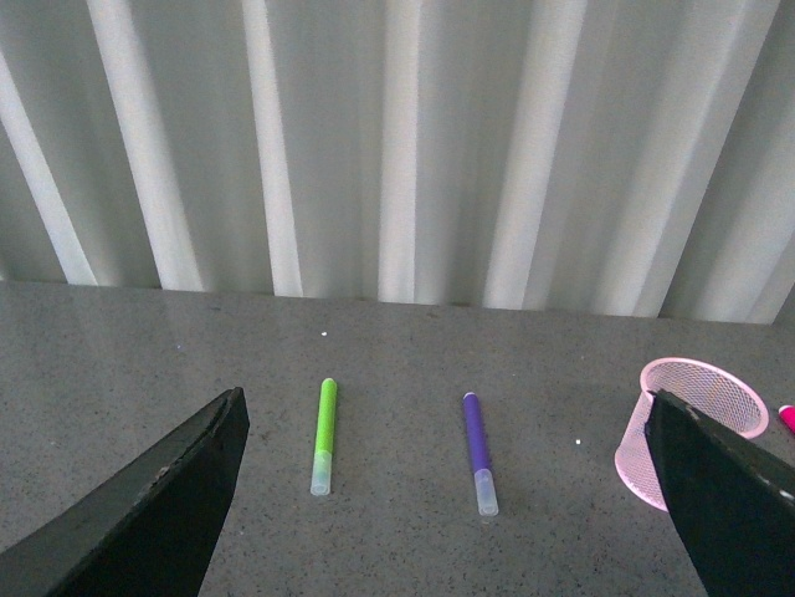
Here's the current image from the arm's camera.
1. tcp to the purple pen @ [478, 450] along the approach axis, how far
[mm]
Around 245mm to go.
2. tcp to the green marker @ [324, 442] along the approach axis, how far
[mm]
Around 250mm to go.
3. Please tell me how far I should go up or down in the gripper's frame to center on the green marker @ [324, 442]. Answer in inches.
You'd move 10.3in down.
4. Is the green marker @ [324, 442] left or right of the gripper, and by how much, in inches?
Estimate: 2.9in left.
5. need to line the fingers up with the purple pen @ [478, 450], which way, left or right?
I'm going with right.
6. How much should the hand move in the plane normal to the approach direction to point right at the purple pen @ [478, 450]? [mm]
It's 65mm right and 268mm down.
